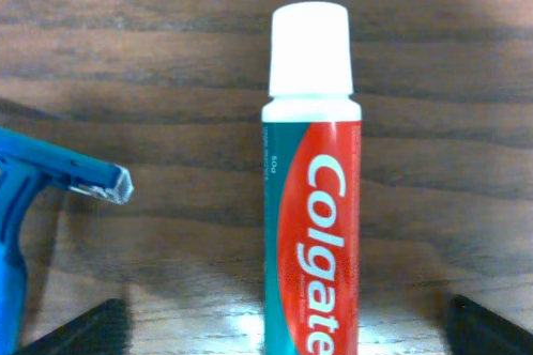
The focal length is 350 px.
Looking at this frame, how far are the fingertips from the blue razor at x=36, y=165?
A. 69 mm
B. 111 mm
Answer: A
